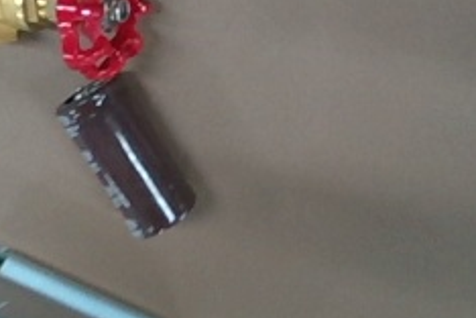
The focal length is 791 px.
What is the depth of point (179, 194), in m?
0.315
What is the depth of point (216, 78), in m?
0.318
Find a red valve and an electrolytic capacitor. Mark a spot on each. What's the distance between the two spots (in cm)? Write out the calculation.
Red valve: at (84, 3), depth ~ 27.1 cm
Electrolytic capacitor: at (127, 160), depth ~ 30.6 cm
Gap across the image ~ 5.9 cm
Depth gap = 30.6 - 27.1 = 3.5 cm
Total distance = sqrt(gap across the image**2 + depth gap**2) = sqrt(5.9**2 + 3.5**2) = 6.9 cm
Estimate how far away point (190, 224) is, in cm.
33.8
